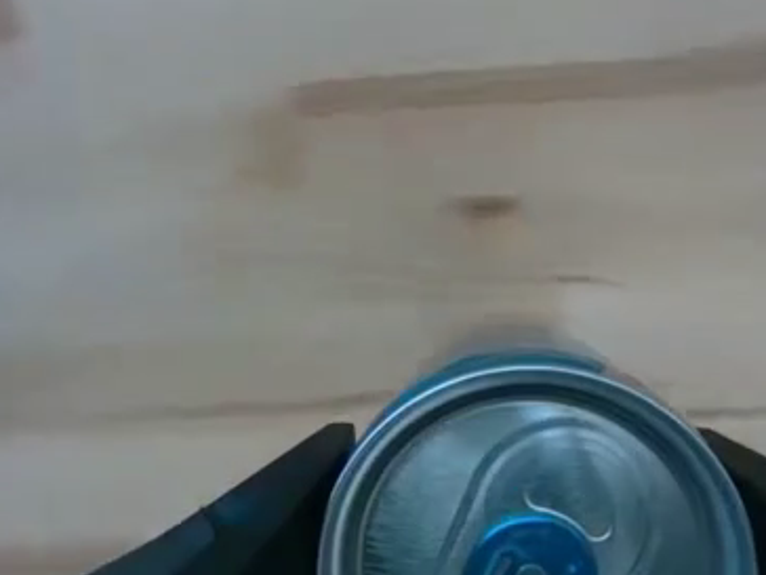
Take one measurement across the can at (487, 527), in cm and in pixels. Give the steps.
Actual size: about 5.3 cm
Edges: (325, 527), (748, 527)
Size in pixels = 748 - 325 = 423 px
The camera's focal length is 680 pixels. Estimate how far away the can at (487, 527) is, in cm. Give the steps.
Depth = focal length * actual size / size in pixels = 680 * 5.3 / 423 = 8.5 cm
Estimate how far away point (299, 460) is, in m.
0.091
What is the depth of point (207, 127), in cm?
24.7
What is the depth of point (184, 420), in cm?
27.1
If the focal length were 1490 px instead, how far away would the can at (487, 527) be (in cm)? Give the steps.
Depth = focal length * actual size / size in pixels = 1490 * 5.3 / 423 = 18.7 cm
